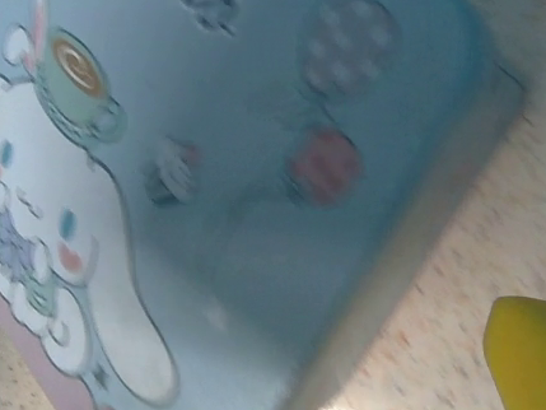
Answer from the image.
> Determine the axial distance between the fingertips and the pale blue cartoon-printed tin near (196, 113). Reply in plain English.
Projected onto the approach axis, the distance from the fingertips to the pale blue cartoon-printed tin near (196, 113) comes to 2.4 cm.
